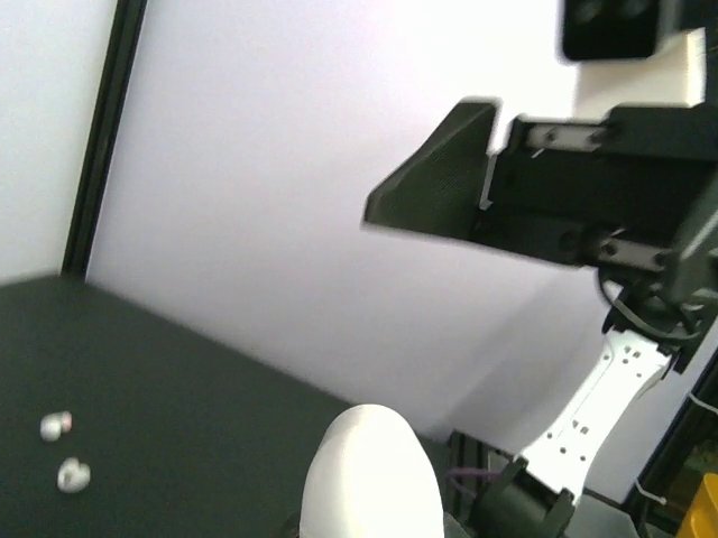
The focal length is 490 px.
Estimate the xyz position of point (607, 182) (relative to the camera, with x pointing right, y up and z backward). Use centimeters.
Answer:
(9.9, 3.5, -19.2)

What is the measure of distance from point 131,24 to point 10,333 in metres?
0.50

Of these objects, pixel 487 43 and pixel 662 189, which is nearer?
pixel 662 189

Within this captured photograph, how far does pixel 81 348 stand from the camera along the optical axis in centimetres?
65.7

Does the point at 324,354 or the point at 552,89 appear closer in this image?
the point at 552,89

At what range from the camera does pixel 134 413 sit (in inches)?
22.58

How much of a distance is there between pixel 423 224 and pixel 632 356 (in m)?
0.40

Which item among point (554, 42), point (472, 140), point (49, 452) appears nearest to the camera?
point (472, 140)

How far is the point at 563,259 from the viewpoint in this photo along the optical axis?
0.650 feet

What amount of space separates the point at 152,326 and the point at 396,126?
490mm

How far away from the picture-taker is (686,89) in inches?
7.23

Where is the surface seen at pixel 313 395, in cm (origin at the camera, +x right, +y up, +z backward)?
(-7.0, -19.4, -75.3)

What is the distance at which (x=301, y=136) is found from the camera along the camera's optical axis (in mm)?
764

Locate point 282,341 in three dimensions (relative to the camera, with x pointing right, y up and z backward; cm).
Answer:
(-13.0, -12.3, -83.2)

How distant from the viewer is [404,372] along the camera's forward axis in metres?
0.79

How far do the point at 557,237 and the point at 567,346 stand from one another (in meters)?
0.59

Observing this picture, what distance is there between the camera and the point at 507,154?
22.2 cm

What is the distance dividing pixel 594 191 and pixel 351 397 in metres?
0.68

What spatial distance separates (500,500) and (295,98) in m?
0.61

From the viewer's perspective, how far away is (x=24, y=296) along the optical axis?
2.382ft

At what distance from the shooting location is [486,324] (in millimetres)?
747

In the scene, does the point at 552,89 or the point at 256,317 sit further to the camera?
the point at 256,317

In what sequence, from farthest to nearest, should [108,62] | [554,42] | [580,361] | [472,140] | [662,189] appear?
[108,62] > [580,361] > [554,42] > [472,140] > [662,189]
